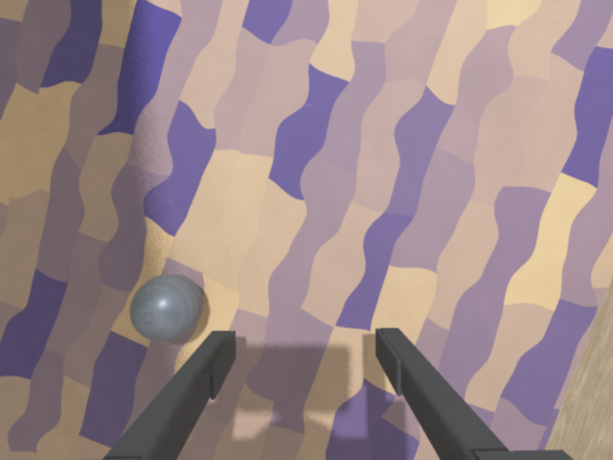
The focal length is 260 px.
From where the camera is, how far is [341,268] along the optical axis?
17.2 centimetres

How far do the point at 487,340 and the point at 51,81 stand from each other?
34.3 cm

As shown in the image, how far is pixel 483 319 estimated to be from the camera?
0.553ft

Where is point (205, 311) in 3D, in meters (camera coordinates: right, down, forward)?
(-0.070, 0.057, 0.178)

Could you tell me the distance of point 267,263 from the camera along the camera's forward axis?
0.174 meters

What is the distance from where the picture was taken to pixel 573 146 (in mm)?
162

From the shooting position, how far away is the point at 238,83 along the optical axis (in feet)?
0.562

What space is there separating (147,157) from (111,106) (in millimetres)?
43

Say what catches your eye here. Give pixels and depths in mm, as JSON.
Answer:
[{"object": "ball", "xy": [167, 308], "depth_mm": 140}]

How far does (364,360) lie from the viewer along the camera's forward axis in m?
0.173

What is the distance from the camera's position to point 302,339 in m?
0.175

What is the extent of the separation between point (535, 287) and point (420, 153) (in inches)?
4.51

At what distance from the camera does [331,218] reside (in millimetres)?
171

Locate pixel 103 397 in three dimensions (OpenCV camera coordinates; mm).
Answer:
(-144, 119, 183)

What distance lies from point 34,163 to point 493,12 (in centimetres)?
32.2
